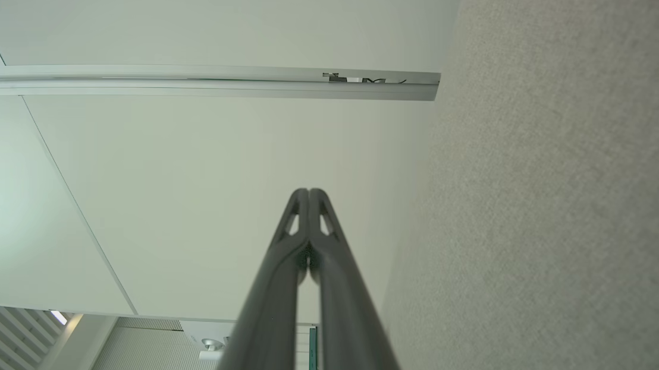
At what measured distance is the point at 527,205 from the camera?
19.8 cm

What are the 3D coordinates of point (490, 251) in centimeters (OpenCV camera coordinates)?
(12.5, 5.2, 23.5)

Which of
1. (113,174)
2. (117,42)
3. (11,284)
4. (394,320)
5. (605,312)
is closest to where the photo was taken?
(605,312)

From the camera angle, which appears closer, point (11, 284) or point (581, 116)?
point (581, 116)

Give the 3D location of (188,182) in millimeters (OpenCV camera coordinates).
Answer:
(-400, -9, 800)

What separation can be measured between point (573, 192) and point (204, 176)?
31.14 inches

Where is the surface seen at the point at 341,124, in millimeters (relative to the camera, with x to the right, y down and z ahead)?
(25, -148, 707)

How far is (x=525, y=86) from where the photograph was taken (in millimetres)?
203

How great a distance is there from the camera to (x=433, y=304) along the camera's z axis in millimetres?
341

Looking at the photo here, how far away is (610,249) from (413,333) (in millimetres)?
320

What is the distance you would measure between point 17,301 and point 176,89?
4.324 feet

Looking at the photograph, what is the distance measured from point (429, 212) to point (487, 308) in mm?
148

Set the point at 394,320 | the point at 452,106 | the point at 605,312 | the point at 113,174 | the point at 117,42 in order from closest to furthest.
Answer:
the point at 605,312
the point at 452,106
the point at 394,320
the point at 117,42
the point at 113,174

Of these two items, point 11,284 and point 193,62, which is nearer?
point 193,62

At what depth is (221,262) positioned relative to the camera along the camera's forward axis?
1009 millimetres

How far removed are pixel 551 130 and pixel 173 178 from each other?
0.842 m

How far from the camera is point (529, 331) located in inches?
7.62

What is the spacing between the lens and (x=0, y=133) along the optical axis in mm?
704

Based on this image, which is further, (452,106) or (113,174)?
(113,174)

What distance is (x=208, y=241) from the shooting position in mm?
942

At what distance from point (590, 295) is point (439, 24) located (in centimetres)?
58.1

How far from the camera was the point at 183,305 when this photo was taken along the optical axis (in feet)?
3.821

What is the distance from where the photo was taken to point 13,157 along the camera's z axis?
2.445 ft
